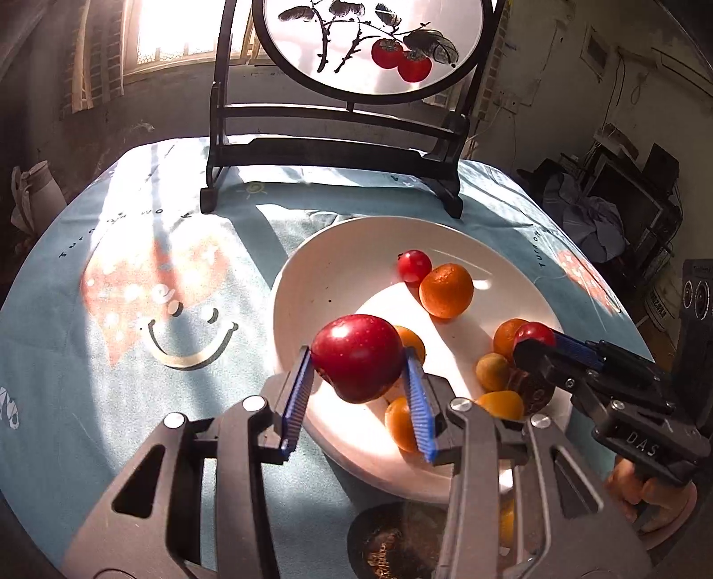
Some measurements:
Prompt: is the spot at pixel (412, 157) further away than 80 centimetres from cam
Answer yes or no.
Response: No

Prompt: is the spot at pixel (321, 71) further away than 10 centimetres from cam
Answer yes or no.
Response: Yes

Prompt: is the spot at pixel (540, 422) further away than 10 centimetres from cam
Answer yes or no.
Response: No

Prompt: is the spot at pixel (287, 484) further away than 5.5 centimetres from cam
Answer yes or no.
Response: Yes

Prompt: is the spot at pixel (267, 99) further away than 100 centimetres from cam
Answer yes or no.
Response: No

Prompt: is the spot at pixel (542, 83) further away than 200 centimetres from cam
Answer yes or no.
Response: No

